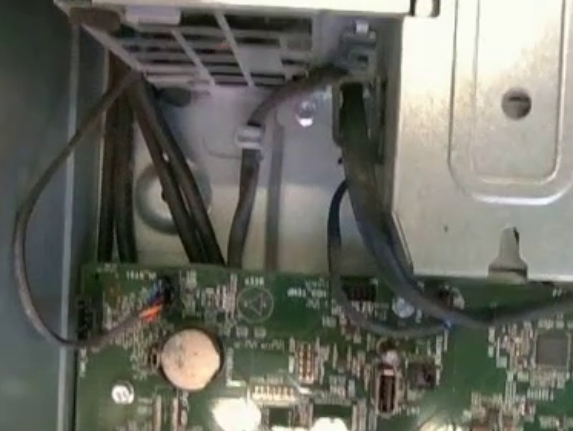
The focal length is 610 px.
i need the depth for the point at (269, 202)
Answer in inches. Roughly 8.8 inches.
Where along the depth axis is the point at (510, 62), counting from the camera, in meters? Roughly 0.123 meters from the viewpoint.
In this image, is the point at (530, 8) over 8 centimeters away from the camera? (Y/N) Y.
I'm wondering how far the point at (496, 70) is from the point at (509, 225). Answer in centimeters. Estimated: 3.2 centimeters.
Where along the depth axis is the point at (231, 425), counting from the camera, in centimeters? Estimated at 20.8 centimeters.
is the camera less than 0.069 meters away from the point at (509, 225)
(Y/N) N.
